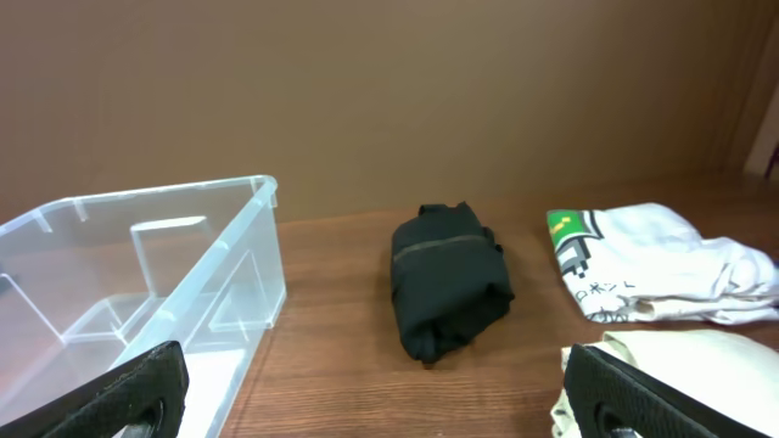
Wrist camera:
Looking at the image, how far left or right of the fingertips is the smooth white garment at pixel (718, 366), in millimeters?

190 mm to the right

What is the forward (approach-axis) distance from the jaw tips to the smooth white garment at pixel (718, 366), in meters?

0.098 m

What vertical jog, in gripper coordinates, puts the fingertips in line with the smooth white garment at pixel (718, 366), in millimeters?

100 mm down

